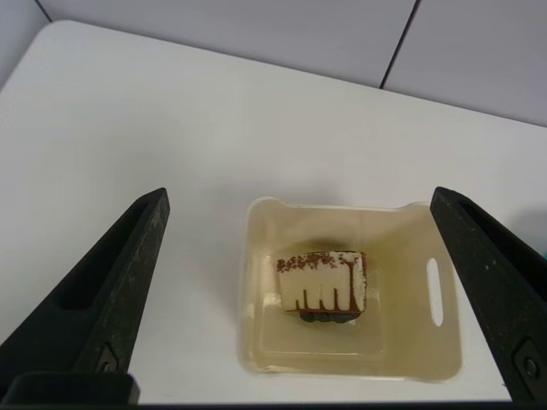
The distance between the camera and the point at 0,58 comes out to 40.0 cm.
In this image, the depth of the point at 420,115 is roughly 39.2 cm.
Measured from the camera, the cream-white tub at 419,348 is 26.7 cm away.
